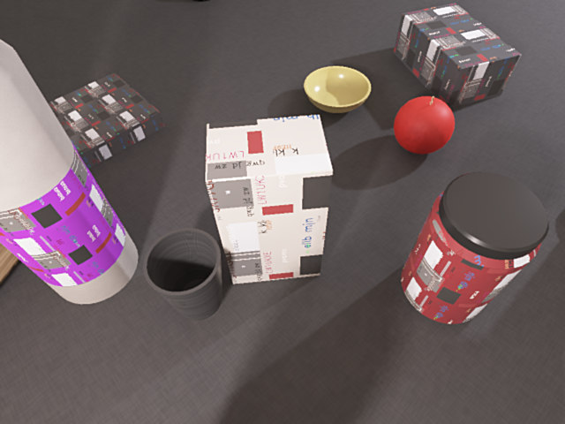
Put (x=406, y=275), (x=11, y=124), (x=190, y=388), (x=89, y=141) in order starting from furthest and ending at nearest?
(x=89, y=141) > (x=406, y=275) > (x=190, y=388) > (x=11, y=124)

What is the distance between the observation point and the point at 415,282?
357 mm

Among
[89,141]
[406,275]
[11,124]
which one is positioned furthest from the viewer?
[89,141]

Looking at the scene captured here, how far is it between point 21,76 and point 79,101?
13.35 inches

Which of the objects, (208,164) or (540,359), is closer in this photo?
(208,164)

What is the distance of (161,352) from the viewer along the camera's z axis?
0.36 meters

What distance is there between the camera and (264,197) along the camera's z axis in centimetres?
29.4

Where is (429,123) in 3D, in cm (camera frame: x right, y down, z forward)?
(17.4, -10.5, 45.8)

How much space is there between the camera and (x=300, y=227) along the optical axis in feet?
1.09

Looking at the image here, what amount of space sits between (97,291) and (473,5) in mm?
807

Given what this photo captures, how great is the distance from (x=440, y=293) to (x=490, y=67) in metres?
0.36

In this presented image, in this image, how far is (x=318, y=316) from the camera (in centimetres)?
38.0

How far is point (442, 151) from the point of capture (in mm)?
511

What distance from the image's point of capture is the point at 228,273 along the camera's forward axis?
0.41 metres

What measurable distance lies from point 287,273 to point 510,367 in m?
0.22

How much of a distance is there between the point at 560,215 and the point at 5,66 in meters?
0.54

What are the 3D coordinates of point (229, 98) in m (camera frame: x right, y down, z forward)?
(-0.080, -0.172, 0.587)

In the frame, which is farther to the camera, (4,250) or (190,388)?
(4,250)

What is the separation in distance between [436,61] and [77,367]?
1.890 ft

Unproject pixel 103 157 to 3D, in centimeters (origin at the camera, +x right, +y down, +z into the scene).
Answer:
(-23.6, -7.2, 51.2)

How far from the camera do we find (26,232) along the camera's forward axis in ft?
0.95

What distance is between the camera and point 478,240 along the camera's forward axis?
271 millimetres
